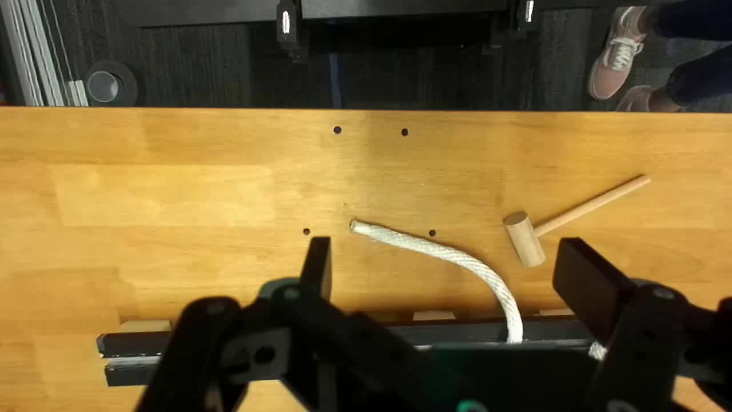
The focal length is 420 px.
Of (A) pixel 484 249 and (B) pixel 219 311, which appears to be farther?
(A) pixel 484 249

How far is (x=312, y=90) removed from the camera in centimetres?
138.6

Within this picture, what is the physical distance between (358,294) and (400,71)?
3.257 ft

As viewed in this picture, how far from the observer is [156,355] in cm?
51.6

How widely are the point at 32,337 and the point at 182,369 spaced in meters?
0.65

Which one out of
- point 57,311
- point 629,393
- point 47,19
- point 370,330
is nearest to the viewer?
point 629,393

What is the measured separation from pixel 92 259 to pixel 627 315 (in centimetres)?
60.6

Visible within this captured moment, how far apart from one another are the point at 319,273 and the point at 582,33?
152.5 centimetres

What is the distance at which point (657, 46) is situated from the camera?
1.35 m

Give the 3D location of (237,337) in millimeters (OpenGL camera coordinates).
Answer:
(-32, -32, -103)

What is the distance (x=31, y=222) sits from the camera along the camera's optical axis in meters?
0.53

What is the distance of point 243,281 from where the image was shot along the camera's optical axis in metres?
0.55

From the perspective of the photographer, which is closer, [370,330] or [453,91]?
[370,330]

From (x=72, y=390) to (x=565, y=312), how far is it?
0.69 meters

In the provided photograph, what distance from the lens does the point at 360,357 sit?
8.4 centimetres

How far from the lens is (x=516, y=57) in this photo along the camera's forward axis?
1.36m

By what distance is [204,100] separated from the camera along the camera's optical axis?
55.53 inches

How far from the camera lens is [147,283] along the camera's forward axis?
547mm

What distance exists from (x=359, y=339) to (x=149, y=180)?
505mm

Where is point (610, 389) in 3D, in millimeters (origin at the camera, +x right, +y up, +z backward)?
(42, -31, -73)

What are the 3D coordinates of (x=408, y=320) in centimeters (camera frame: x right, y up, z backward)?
(5.6, -15.3, -57.3)

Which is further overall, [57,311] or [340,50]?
[340,50]

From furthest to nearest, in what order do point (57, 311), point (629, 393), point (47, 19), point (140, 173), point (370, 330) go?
point (47, 19) > point (57, 311) > point (140, 173) > point (370, 330) > point (629, 393)
